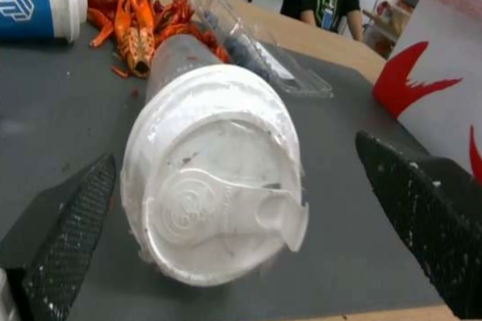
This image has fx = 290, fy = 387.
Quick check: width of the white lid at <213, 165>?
80 millimetres.

